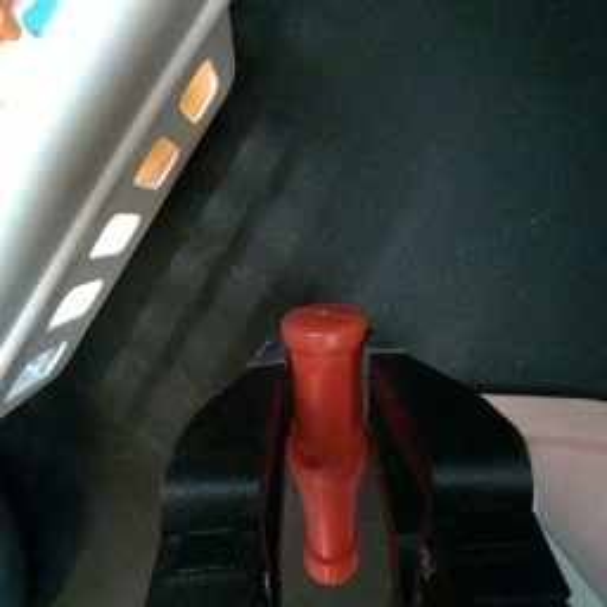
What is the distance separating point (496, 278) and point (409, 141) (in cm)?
6.1

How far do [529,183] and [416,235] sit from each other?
0.05 m

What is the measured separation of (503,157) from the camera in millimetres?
164

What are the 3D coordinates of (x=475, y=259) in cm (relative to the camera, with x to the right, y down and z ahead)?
(7.6, -1.4, 16.7)

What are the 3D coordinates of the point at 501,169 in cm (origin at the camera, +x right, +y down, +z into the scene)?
(8.7, -4.4, 16.5)

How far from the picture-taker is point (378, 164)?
167mm

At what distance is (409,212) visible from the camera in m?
0.17

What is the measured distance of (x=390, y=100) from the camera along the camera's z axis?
16.6 cm

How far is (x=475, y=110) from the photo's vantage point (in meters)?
0.16

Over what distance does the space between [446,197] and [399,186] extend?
2.2 centimetres

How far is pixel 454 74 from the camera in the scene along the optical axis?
0.538ft

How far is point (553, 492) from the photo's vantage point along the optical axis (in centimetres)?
16.5

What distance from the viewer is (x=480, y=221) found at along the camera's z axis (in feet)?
0.55

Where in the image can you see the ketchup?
(321, 439)

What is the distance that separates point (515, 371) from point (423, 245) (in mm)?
60
